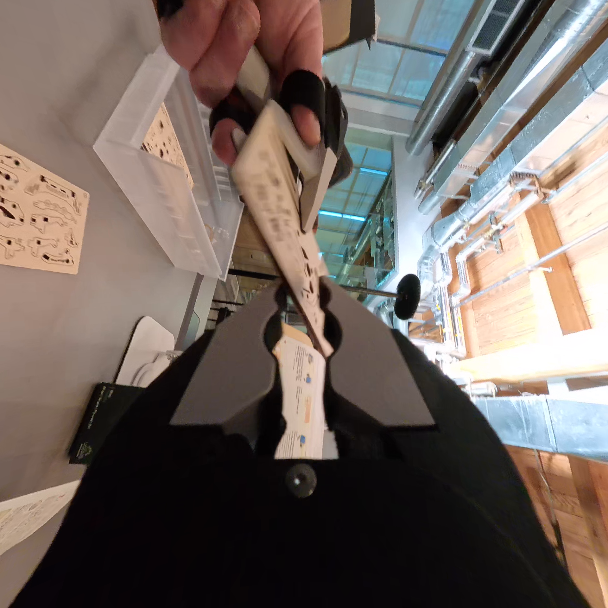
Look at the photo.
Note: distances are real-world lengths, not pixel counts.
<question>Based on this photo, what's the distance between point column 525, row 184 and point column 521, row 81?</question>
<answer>~0.92 meters</answer>
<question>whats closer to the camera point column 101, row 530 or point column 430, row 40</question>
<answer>point column 101, row 530</answer>
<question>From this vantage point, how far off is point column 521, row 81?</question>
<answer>~2.36 meters</answer>
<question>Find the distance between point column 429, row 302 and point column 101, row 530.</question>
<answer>~4.31 meters</answer>
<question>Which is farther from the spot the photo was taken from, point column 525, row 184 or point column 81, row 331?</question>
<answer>point column 525, row 184</answer>
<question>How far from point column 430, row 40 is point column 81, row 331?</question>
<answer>~5.67 meters</answer>
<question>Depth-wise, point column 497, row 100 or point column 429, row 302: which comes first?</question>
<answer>point column 497, row 100</answer>
